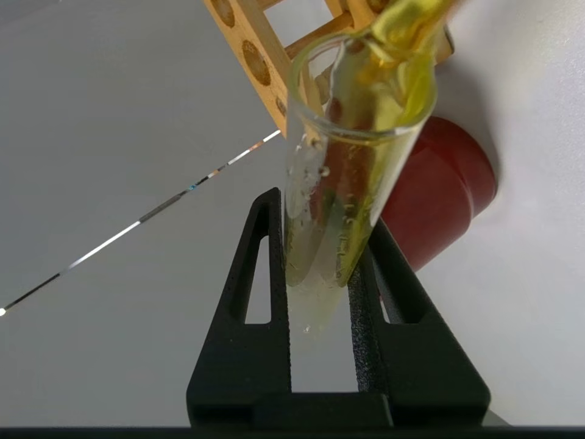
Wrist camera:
**How far into the scene is the spot at [252, 349], counting from the camera?**
77 millimeters

**distance camera the spot at [11, 210]**
349 millimeters

**How far does the camera sit from the spot at [572, 380]?**
284 millimeters

